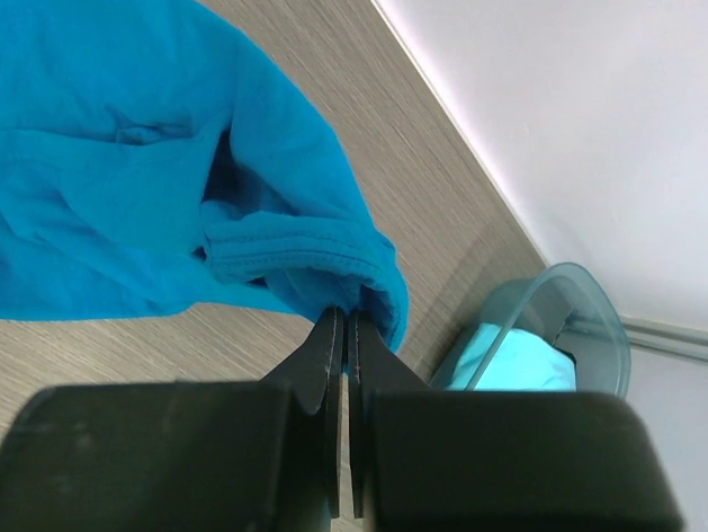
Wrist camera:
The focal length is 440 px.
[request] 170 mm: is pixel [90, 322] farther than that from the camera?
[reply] yes
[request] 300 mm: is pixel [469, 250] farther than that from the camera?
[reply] yes
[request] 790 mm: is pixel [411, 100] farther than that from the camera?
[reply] no
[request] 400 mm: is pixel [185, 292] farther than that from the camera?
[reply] no
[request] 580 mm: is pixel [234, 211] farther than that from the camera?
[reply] no
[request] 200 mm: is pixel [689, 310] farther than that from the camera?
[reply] yes
